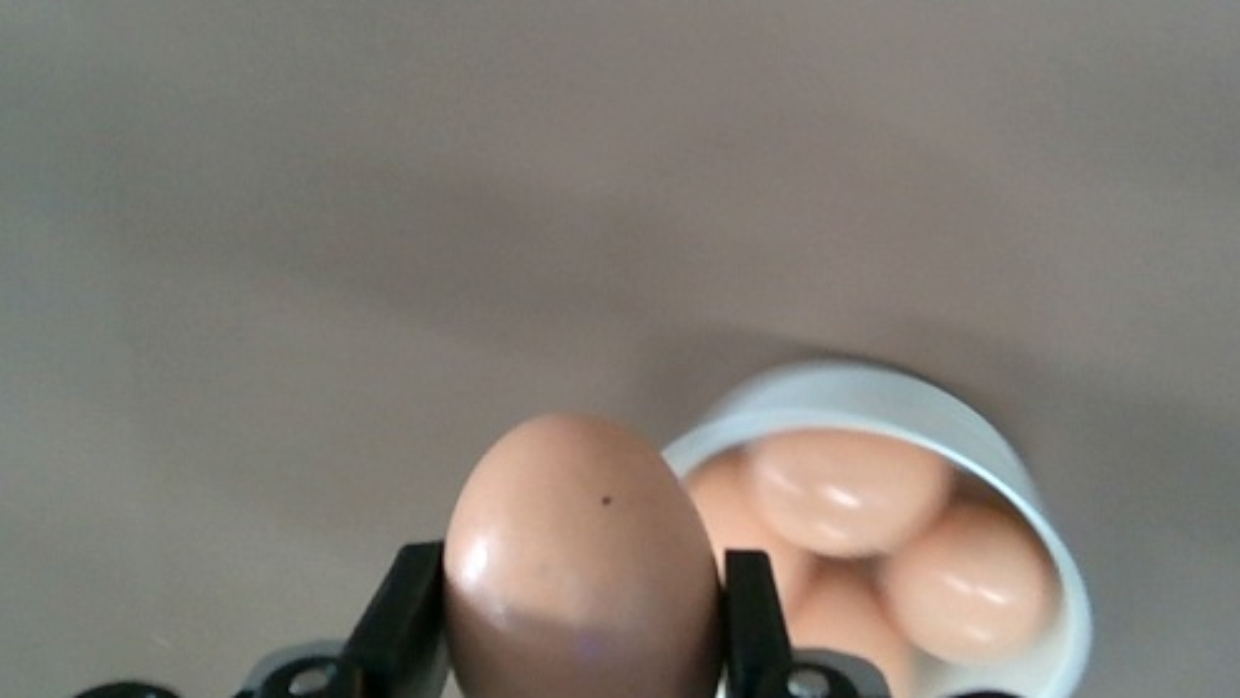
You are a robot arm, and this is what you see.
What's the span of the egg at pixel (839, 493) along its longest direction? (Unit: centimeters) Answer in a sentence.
Measured along its longest side, the egg at pixel (839, 493) is about 5.0cm.

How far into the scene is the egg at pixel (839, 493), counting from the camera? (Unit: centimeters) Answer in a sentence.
From the lens, the egg at pixel (839, 493) is about 23.7cm away.

